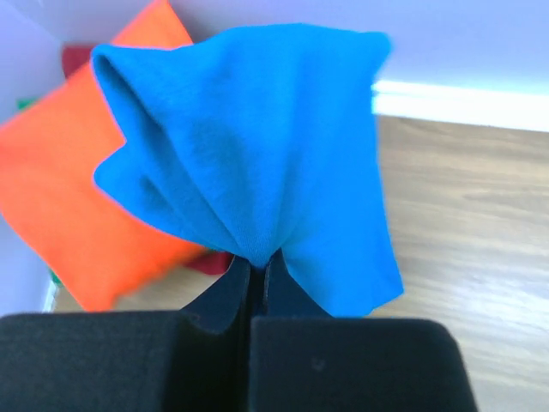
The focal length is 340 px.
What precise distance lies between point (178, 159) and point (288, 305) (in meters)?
0.078

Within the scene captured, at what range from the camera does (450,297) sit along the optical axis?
294mm

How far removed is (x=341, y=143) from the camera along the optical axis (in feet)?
0.553

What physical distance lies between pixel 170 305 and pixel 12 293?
19.1 centimetres

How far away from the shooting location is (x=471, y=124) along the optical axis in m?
0.308

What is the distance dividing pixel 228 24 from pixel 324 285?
0.828ft

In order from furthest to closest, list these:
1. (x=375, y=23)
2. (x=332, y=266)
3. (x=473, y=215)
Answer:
(x=473, y=215)
(x=375, y=23)
(x=332, y=266)

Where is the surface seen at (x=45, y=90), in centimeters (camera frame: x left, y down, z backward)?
(26.8, -13.8, -38.3)

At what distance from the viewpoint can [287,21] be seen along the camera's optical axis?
0.282 metres

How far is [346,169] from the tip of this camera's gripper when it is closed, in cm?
6.3

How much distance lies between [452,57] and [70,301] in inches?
18.21

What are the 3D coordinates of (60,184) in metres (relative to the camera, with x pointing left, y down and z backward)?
(0.181, -0.021, -0.279)

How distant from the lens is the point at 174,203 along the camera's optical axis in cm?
13.3

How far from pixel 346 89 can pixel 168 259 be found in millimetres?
186

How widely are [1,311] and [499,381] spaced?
1.663 feet

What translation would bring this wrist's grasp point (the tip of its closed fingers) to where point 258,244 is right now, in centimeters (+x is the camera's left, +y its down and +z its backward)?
(0.1, -0.5, 1.7)

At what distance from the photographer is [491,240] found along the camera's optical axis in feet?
0.959

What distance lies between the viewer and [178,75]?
0.426 feet

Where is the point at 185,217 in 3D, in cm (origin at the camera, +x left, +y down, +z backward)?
(3.6, 0.3, -13.3)

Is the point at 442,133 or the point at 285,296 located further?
the point at 442,133

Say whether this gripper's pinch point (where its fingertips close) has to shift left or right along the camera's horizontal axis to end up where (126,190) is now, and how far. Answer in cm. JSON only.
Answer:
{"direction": "left", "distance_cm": 5.9}

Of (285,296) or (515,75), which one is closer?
(285,296)

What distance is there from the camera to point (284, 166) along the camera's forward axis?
144mm

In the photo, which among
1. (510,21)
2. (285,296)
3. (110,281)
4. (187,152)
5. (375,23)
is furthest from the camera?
(110,281)

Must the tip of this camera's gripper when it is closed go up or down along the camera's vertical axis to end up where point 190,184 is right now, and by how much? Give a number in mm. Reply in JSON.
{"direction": "up", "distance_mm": 29}

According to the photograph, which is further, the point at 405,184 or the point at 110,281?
the point at 405,184

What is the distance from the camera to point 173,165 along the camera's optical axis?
132 mm
